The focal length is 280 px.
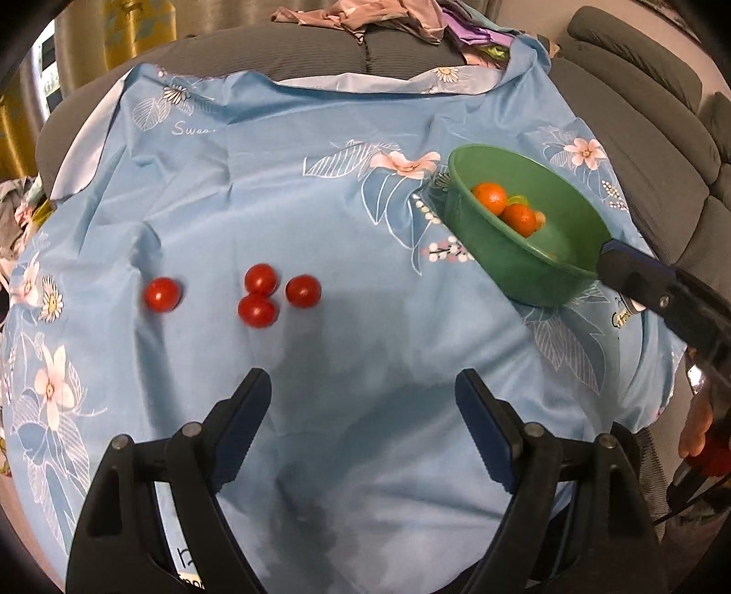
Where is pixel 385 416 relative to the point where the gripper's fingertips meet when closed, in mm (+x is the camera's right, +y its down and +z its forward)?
(13, 44, 45)

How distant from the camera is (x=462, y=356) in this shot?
7.73 inches

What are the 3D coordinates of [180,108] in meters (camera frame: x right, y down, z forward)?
(-0.338, -0.346, 0.333)

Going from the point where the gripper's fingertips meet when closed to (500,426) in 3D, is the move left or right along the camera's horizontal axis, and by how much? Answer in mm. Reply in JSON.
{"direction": "right", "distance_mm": 41}

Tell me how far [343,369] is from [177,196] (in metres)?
0.255

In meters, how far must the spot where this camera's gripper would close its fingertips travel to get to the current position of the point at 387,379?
0.068

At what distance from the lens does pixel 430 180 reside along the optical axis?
0.291m

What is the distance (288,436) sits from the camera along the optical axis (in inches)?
6.43

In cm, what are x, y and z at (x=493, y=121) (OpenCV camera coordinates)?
(30.6, -42.9, 52.8)

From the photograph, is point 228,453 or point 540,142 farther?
point 540,142

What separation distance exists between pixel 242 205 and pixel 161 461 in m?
0.266

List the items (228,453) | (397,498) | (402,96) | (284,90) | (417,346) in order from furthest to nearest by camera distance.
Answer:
(402,96), (284,90), (417,346), (397,498), (228,453)

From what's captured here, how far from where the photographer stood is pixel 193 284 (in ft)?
0.718

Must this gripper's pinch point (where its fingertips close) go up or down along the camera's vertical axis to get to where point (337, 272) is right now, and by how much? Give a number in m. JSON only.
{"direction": "up", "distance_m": 0.058}

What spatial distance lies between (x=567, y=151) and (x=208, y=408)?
0.814 metres

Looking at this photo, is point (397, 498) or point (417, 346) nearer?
point (397, 498)

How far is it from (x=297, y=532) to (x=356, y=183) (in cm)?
32.1

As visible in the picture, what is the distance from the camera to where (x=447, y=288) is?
0.226 metres

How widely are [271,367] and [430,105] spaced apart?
0.594m

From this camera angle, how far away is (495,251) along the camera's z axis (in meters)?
0.204

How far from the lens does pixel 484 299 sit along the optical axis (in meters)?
0.209

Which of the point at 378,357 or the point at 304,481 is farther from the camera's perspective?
the point at 378,357

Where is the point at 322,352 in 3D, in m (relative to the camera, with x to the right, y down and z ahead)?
(-0.032, 0.039, 0.201)

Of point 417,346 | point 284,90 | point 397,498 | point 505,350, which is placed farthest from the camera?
point 284,90

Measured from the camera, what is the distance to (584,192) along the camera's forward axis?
17.20 inches

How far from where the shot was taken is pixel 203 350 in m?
0.189

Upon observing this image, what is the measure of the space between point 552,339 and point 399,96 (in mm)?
556
